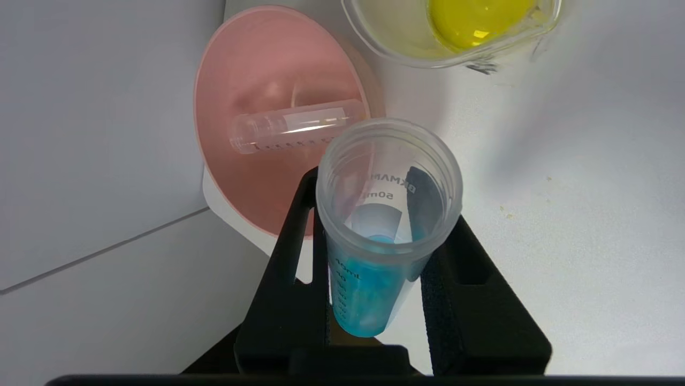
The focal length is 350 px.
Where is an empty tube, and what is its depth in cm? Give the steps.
Pixel: (296, 126)
Endpoints: (294, 107), (299, 145)
Span in pixels = √((299 - 294)² + (145 - 107)²) = 38 px
Actual span ≈ 2.8 cm
Depth = focal length · actual span / span in pixels = 350 · 2.8 / 38 = 25.8 cm
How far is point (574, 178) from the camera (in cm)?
20.8
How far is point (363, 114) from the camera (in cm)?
23.3
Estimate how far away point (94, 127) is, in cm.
26.3
